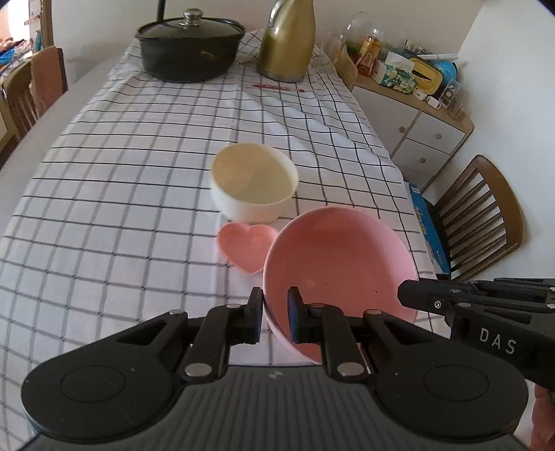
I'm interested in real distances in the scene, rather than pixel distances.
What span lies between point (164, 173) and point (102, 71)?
1.684ft

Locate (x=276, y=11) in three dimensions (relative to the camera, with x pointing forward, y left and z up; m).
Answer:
(0.446, -0.003, 0.514)

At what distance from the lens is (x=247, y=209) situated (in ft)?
0.950

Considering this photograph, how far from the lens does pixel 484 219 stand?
74.0cm

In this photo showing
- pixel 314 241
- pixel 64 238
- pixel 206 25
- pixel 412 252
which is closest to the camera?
pixel 314 241

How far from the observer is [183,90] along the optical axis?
497 millimetres

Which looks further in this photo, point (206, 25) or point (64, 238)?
point (206, 25)

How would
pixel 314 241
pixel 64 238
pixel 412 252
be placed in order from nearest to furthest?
pixel 314 241 < pixel 64 238 < pixel 412 252

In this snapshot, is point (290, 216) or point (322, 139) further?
point (322, 139)

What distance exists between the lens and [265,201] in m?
0.361

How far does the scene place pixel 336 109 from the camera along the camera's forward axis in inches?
22.78

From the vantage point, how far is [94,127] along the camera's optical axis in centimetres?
37.6

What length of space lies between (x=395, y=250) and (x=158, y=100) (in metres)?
0.523

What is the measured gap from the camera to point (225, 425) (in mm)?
41

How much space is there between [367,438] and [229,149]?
33.5cm

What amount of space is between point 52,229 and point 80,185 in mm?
82

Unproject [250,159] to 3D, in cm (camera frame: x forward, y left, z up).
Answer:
(34.6, 3.4, 9.9)

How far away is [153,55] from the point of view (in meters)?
0.436

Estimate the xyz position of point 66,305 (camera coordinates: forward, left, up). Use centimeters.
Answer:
(21.7, 24.0, -8.5)

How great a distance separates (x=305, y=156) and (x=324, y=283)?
31.8cm

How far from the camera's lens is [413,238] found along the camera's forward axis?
0.395 metres

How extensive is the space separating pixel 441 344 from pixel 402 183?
0.473 meters

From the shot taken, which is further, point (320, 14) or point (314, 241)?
point (320, 14)
